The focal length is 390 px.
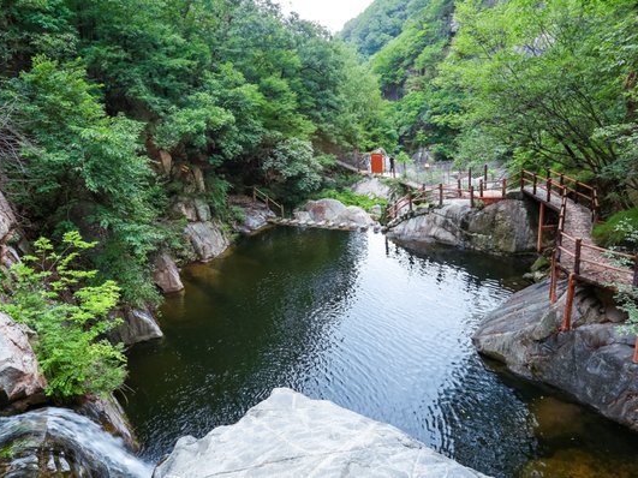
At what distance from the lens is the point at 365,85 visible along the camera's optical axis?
117 ft

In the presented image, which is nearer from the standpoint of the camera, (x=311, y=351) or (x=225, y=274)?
(x=311, y=351)

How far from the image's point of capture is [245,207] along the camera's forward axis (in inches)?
1031

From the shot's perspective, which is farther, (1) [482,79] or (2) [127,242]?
(1) [482,79]

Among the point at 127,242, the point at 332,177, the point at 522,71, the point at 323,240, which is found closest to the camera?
the point at 127,242

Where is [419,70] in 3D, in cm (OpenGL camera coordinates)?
(1070, 1792, -4194)

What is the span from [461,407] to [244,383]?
492cm

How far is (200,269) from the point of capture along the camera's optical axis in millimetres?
17248

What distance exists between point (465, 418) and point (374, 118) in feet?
109

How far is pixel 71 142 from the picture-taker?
9.17 m

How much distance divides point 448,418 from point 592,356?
3.26 metres

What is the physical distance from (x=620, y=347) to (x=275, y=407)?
271 inches

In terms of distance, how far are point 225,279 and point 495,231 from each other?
12.6 metres

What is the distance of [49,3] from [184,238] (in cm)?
954

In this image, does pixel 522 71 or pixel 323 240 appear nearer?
pixel 522 71

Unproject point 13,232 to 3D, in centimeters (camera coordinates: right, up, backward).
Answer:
(-663, 14, -838)

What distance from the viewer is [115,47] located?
48.2 feet

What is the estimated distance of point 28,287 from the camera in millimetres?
7506

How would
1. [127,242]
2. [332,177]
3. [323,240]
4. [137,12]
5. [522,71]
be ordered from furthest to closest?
[332,177] → [323,240] → [137,12] → [522,71] → [127,242]

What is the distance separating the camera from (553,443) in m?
7.41

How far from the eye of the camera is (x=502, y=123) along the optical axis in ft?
44.4

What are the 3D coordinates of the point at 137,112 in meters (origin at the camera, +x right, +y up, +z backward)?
(-8.05, 5.61, -17.22)

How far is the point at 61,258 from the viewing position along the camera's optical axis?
31.9ft
